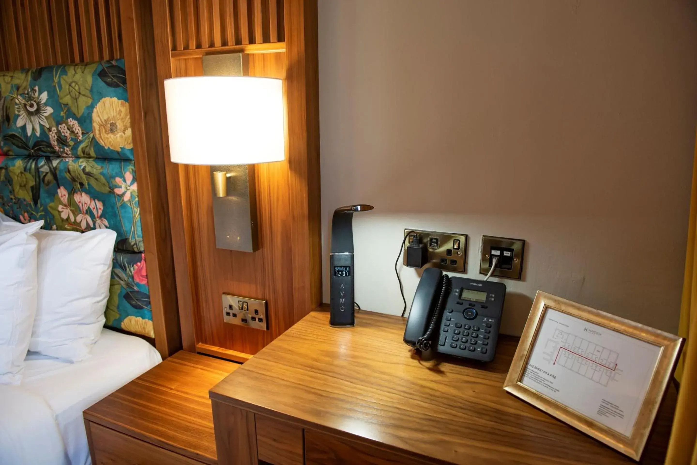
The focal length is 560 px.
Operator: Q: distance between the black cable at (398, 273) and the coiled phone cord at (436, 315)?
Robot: 0.7 feet
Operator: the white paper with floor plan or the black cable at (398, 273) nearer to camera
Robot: the white paper with floor plan
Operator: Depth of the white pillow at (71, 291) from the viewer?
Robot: 5.3 feet
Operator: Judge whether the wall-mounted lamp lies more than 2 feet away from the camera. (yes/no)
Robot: yes
